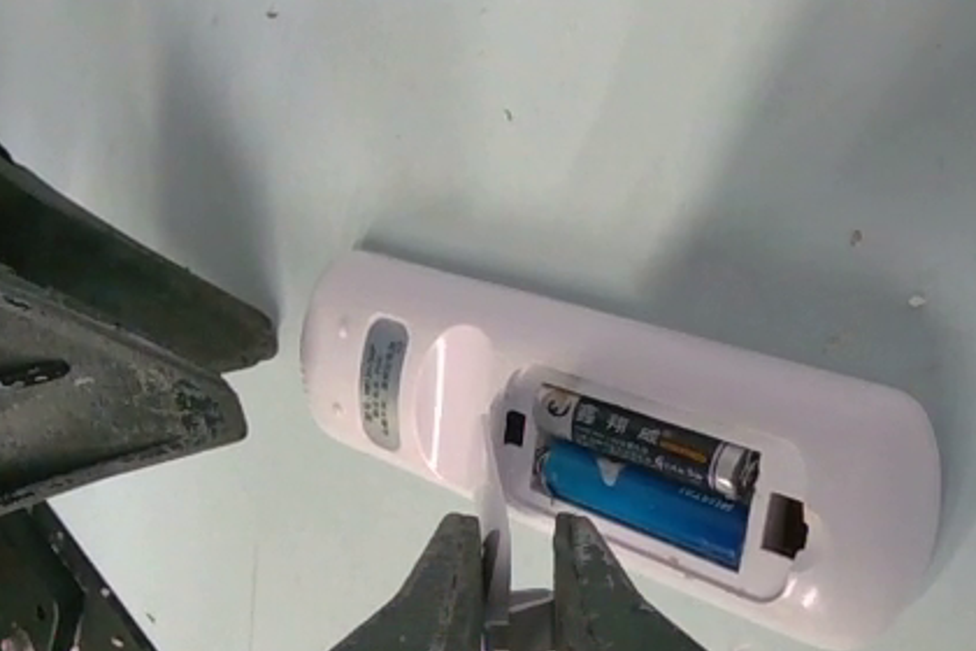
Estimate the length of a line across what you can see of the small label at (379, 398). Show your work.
Real size ≈ 2.7 cm
Edge pixels: (376, 444), (386, 319)
Size in the image = √((386 − 376)² + (444 − 319)²) = 125 px
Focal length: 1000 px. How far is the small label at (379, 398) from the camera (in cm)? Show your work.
Depth = focal length × real size ÷ size in the image = 1000 × 2.7 ÷ 125 = 21.6 cm
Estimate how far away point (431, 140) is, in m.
0.218
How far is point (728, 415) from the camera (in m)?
0.163
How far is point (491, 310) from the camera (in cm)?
19.6
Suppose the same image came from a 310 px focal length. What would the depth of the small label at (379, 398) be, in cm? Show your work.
Depth = focal length × real size ÷ size in the image = 310 × 2.7 ÷ 125 = 6.7 cm
